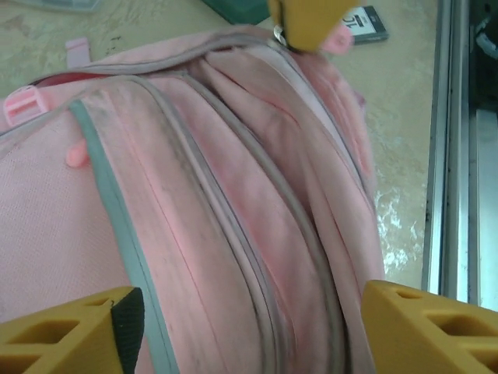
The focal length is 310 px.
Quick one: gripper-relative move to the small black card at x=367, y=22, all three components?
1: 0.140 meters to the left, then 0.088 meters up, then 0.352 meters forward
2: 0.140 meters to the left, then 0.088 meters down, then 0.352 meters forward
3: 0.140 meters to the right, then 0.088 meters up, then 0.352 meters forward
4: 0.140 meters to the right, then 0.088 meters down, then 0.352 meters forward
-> 3
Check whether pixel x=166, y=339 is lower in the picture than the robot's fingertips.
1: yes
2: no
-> 1
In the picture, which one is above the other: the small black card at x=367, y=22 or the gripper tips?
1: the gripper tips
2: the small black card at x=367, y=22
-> 2
